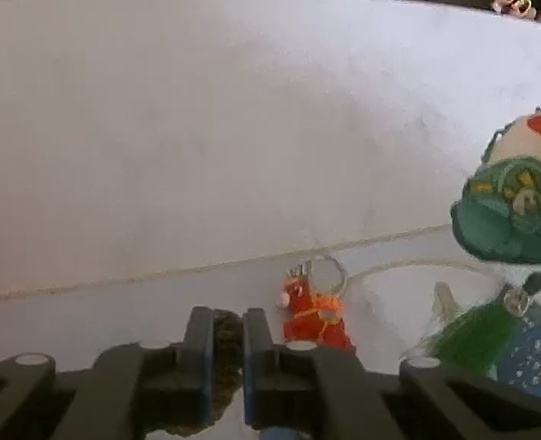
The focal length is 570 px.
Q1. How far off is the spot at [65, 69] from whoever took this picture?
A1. approx. 40.7 cm

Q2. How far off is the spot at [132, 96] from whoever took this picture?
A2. approx. 40.3 cm

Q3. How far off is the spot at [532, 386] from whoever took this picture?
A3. approx. 32.4 cm

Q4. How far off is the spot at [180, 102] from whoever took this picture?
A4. approx. 41.2 cm

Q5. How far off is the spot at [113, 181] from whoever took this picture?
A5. approx. 35.4 cm

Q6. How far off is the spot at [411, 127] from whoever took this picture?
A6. approx. 45.3 cm

